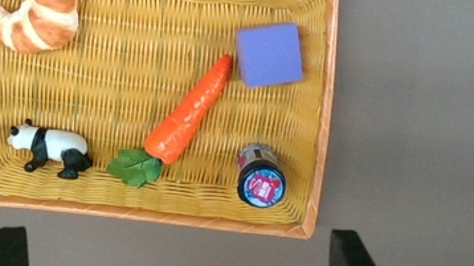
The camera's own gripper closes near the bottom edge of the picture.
- the jar at (262, 177) lateral side relative to the gripper: right
- fingers to the jar at (262, 177) forward along the approach axis: 0.36 m
